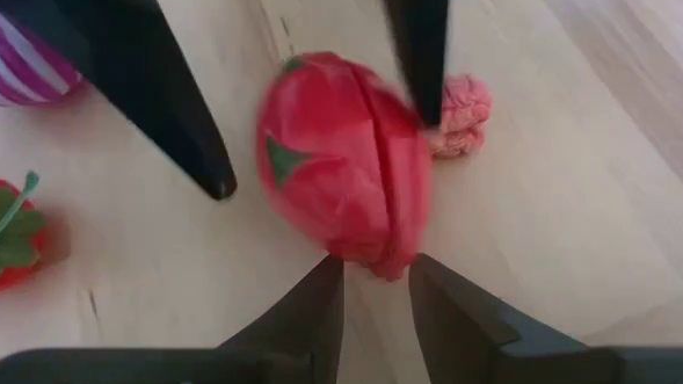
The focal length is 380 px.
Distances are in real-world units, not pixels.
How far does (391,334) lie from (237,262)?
0.183 feet

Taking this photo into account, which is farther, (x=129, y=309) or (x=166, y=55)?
(x=129, y=309)

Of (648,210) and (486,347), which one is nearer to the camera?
(486,347)

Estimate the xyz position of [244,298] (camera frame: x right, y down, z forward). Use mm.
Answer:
(-32, 35, 122)

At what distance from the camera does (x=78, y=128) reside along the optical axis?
15.3 centimetres

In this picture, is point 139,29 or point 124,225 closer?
point 139,29

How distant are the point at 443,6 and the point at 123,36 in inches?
2.61

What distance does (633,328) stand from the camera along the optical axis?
108mm

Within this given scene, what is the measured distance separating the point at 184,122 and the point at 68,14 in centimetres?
2.8

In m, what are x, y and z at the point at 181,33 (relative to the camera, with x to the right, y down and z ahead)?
(-0.070, -0.070, 0.166)

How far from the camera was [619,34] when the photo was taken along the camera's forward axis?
0.477 feet

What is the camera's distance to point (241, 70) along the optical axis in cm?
15.6

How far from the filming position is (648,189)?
12.3cm

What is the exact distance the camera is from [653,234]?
117mm

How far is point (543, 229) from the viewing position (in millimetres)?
121

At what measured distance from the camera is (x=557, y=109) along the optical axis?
13.6 cm

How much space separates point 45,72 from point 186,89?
3.17 inches

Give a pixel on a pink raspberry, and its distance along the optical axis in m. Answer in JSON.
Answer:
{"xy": [465, 110], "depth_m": 0.117}
